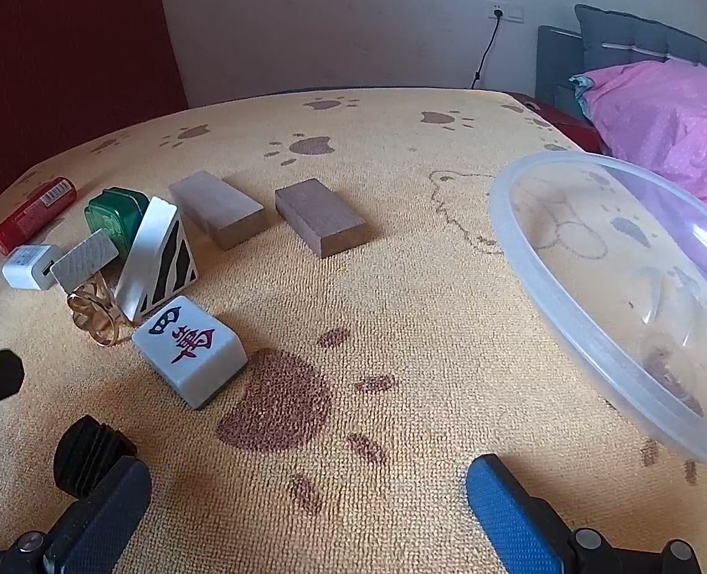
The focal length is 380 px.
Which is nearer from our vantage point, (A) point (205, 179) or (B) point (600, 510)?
(B) point (600, 510)

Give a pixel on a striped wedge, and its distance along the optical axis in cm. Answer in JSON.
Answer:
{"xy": [159, 258], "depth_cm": 16.2}

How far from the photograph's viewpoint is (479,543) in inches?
3.58

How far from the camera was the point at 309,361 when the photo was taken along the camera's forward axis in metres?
0.145

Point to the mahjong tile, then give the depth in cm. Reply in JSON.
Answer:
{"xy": [189, 349], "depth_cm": 12.7}

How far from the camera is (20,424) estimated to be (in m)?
0.120

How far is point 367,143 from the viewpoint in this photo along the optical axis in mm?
307

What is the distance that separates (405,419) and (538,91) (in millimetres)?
1855

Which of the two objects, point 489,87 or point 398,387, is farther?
point 489,87

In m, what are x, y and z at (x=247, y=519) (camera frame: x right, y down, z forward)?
(-0.032, 0.071, 0.099)

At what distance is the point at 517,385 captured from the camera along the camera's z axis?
0.436 feet

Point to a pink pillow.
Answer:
[699, 128]

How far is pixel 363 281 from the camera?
0.178m

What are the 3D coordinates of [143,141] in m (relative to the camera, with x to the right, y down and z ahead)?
(-0.245, -0.189, 0.394)

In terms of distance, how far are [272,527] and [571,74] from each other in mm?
1861

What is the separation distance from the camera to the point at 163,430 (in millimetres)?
122

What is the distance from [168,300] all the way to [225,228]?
4.9cm

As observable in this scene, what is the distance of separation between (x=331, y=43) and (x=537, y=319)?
5.298 feet

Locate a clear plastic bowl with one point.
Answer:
(638, 308)

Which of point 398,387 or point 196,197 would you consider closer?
point 398,387

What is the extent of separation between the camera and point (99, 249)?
14.6cm
